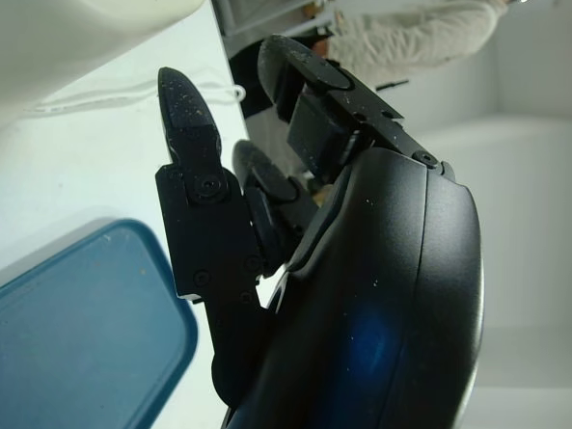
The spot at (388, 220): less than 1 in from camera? No.
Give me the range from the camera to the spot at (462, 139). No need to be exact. Somewhere near 115 in.
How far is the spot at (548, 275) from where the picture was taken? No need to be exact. Estimated at 115 in.
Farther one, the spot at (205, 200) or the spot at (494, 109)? I think the spot at (494, 109).
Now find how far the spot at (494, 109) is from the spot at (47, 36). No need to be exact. Straight line: 156 in.
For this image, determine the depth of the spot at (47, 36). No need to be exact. The camera is 3 in from the spot at (47, 36).
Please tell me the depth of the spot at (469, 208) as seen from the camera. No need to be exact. 3 in, roughly.
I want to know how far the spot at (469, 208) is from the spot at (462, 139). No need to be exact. Best guess: 134 in.
